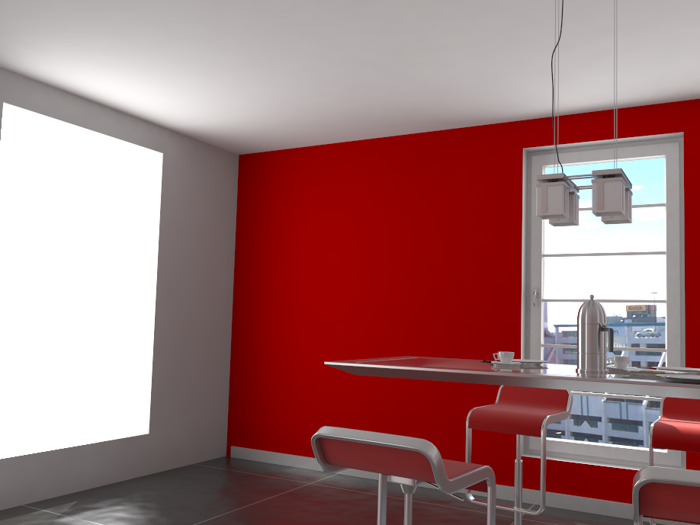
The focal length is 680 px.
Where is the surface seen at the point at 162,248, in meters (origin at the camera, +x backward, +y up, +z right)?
(-5.12, 0.10, -1.42)

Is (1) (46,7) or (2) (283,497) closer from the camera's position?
(1) (46,7)

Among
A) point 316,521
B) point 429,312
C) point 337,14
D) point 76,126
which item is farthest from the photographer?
point 429,312

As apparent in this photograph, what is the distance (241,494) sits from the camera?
447cm

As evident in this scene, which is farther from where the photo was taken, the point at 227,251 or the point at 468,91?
the point at 227,251

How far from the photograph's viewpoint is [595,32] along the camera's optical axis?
3310 millimetres

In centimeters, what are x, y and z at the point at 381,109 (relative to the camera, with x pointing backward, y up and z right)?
(-458, 103, 21)

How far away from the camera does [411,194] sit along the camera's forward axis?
5.09 metres

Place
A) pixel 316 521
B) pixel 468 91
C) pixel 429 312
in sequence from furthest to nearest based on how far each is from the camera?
pixel 429 312 > pixel 468 91 > pixel 316 521

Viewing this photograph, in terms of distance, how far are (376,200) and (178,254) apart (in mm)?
1597

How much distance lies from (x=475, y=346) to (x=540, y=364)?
185 centimetres

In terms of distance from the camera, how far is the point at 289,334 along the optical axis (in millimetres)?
5513

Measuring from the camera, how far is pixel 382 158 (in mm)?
5242

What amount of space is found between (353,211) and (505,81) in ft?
5.69

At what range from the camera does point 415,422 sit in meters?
4.91

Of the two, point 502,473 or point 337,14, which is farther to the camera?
point 502,473

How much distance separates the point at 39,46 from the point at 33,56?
0.62 ft

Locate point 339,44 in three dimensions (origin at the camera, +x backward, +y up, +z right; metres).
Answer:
(-3.54, 1.14, -0.05)

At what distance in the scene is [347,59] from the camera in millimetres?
3731

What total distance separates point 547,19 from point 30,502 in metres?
3.99

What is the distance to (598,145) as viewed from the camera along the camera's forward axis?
4.59 metres

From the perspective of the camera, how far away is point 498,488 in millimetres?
4549

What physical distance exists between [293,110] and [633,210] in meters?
2.36
